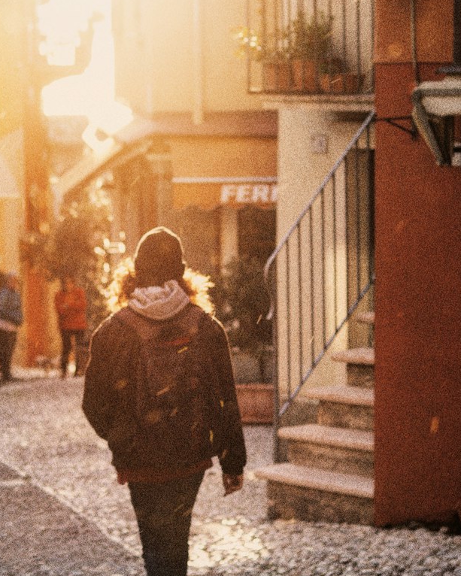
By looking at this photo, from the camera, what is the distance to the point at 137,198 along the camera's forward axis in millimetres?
23575

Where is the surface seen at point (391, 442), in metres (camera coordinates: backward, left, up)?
(-9.38, -0.90, -0.86)

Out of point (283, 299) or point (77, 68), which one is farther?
point (77, 68)

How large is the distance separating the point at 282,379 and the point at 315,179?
1.88 m

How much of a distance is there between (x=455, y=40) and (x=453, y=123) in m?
0.46

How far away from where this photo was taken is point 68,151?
43.5 meters

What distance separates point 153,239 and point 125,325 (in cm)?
38

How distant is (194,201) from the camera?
2004 centimetres

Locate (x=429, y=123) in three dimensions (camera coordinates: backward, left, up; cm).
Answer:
(-892, -107, 88)

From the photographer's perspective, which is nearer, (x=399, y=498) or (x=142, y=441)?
(x=142, y=441)

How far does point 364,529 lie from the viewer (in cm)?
934

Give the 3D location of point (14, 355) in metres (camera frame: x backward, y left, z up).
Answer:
(-28.08, 3.65, -1.14)

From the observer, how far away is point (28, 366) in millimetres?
28049

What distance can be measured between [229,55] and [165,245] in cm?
1354

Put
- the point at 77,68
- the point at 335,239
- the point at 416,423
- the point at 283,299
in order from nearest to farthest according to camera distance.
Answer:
1. the point at 416,423
2. the point at 335,239
3. the point at 283,299
4. the point at 77,68

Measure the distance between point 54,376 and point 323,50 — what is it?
10.2m

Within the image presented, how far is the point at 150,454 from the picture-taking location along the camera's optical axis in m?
6.16

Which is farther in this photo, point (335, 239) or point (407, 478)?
point (335, 239)

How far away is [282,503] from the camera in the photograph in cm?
998

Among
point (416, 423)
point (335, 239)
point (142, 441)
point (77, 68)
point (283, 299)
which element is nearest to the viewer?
point (142, 441)

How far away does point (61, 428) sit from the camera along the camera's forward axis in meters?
15.7

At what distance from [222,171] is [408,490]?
36.1 ft

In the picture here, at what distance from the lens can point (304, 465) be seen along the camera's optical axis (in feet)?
33.2
